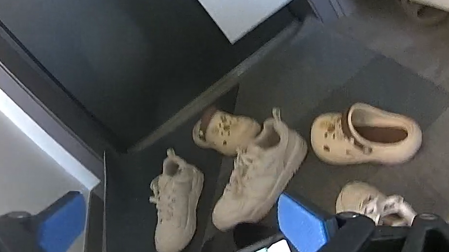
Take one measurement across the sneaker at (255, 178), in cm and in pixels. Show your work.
Actual span: about 27.0 cm
Opposite edges: (222, 229), (289, 128)
Apparent span = sqrt((289 - 222)^2 + (229 - 128)^2) = 121 px
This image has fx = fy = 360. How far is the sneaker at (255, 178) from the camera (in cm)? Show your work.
Distance from the camera = focal length * actual span / apparent span = 360 * 27.0 / 121 = 80.3 cm
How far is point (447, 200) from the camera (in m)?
0.492
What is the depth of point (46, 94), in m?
1.207
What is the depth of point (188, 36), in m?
1.292
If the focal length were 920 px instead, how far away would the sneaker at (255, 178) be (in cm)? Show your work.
Distance from the camera = focal length * actual span / apparent span = 920 * 27.0 / 121 = 205.3 cm
